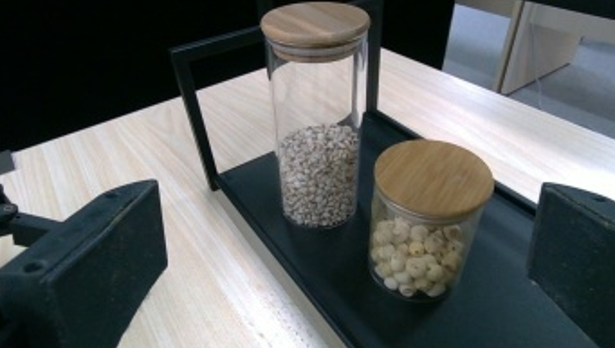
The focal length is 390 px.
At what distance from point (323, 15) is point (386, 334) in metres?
0.229

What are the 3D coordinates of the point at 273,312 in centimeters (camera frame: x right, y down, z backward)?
(-2.5, 10.1, -28.6)

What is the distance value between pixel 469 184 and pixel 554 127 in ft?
0.940

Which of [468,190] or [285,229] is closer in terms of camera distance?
[468,190]

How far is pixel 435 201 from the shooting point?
0.790 feet

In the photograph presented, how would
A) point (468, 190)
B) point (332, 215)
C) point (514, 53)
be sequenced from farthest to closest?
point (514, 53) > point (332, 215) > point (468, 190)

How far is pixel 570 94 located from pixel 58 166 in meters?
2.143

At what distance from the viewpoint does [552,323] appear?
267 mm

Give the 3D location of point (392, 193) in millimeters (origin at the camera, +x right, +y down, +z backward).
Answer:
(53, 12, -247)

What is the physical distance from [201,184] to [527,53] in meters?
1.887

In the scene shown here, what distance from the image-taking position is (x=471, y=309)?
0.277 meters

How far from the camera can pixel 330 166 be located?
12.26 inches

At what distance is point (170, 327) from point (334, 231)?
0.484 ft

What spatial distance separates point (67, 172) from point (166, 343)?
0.840 ft

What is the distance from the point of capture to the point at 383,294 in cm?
29.0

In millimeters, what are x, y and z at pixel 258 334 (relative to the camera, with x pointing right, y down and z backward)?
(-34, 110, -271)

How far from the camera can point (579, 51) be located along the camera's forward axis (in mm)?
2225

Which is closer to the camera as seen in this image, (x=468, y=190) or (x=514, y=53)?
(x=468, y=190)

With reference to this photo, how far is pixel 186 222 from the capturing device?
360mm

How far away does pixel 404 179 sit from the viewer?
25.5cm

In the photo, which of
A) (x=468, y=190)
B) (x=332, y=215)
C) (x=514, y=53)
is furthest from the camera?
(x=514, y=53)

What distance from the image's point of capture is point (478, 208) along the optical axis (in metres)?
0.238

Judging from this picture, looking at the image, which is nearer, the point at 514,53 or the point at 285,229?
the point at 285,229
